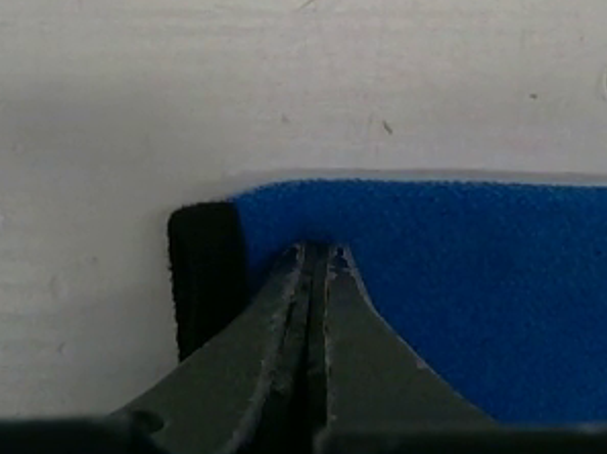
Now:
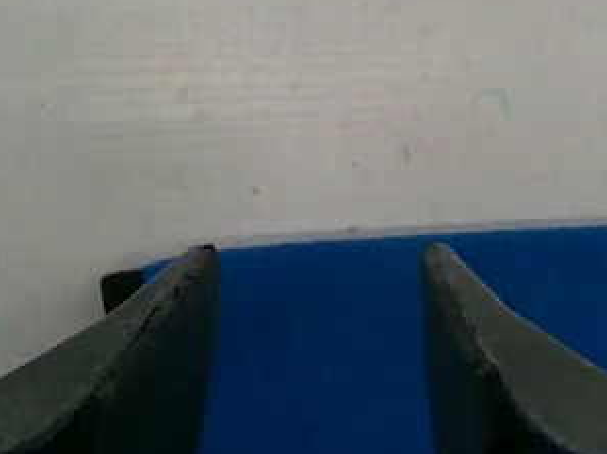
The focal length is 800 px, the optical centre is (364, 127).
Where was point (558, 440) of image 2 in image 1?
on the gripper
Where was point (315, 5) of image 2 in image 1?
out of view
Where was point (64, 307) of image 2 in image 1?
[93, 290]
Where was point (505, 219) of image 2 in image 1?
out of view
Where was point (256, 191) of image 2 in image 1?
[388, 127]
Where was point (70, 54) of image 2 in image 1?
out of view
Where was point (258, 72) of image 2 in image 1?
out of view
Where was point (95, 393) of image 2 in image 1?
on the gripper
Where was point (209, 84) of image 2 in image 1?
out of view
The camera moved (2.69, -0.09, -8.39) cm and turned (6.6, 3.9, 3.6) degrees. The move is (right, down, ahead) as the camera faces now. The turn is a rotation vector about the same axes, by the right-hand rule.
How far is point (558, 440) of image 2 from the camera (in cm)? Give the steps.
Match in image 1: it moves with the camera, so can't triangulate
Estimated depth ≈ 6.3 cm
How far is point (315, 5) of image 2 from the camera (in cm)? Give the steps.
Match in image 1: out of view, so can't triangulate
Estimated depth ≈ 25.0 cm
